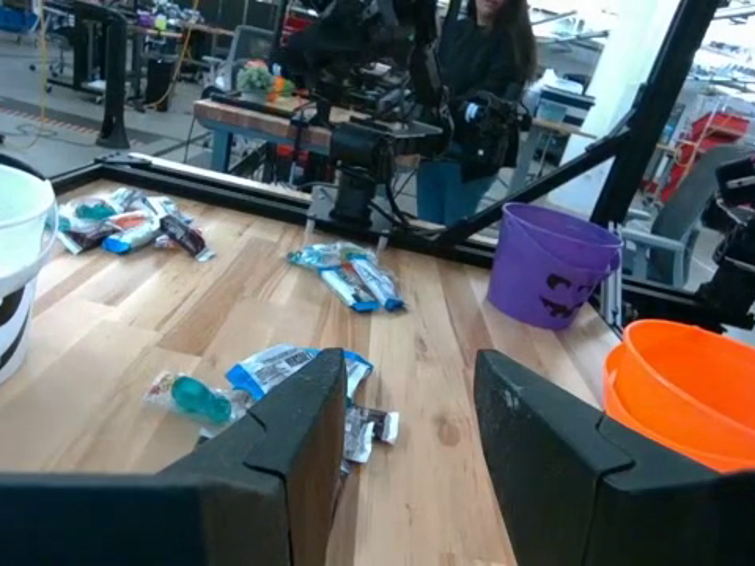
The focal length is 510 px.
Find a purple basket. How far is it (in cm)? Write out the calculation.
Pixel: (557, 250)
Opposite edges: (496, 255), (597, 282)
Span in the image = √((597 - 496)² + (282 - 255)²) = 105 px
Actual span ≈ 12.2 cm
Distance from the camera = focal length · actual span / span in the image = 510 · 12.2 / 105 = 59.3 cm
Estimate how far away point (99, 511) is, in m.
0.035
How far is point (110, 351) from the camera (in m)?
0.381
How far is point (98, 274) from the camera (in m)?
0.484
